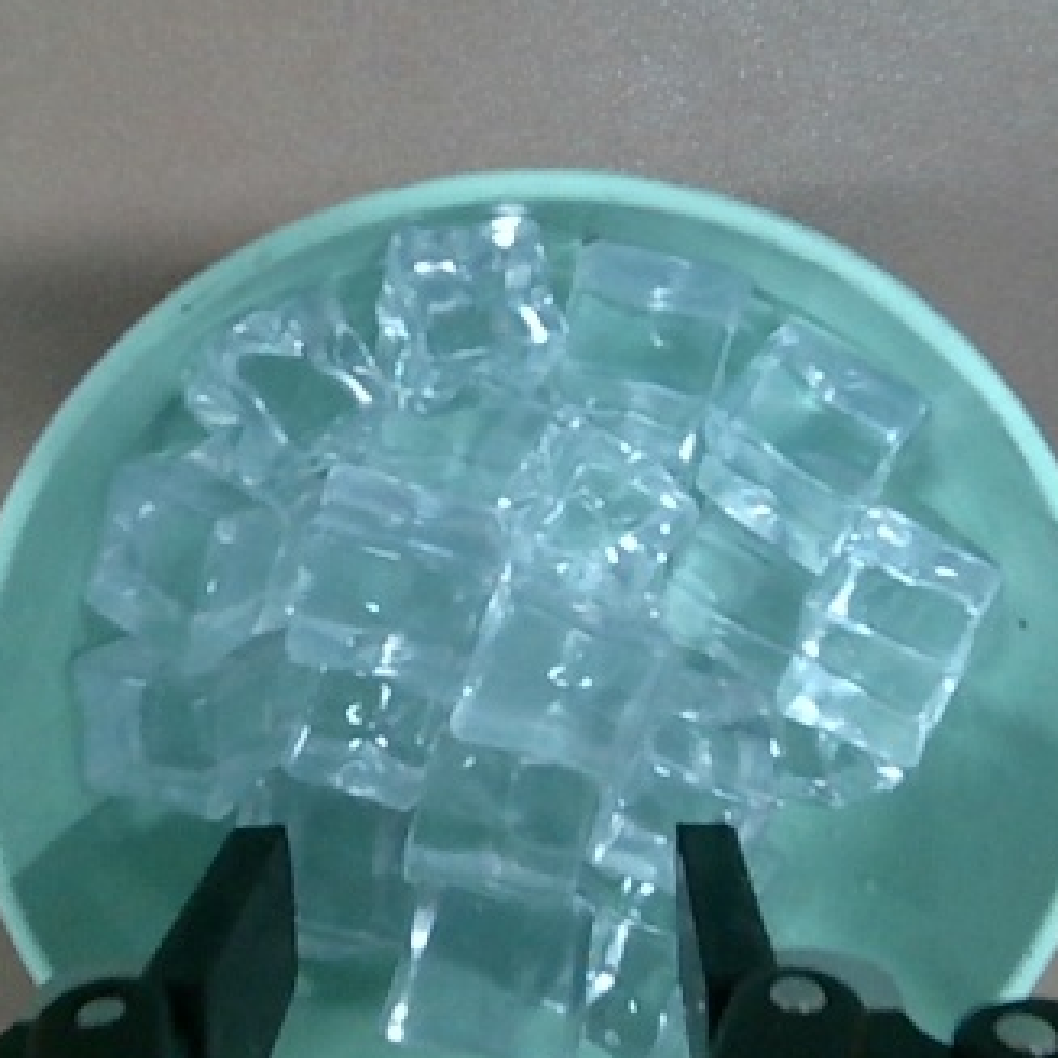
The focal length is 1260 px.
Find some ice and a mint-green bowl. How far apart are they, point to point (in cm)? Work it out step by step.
Ice: at (810, 425), depth: about 16.0 cm
Mint-green bowl: at (949, 881), depth: about 16.3 cm
Offset across the image: about 6.3 cm
Depth offset = 16.3 - 16.0 = 0.3 cm
Distance = sqrt(offset across the image^2 + depth offset^2) = sqrt(6.3^2 + 0.3^2) = 6.3 cm
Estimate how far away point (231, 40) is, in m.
0.181
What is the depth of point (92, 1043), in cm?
10.9
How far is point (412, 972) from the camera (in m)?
0.168
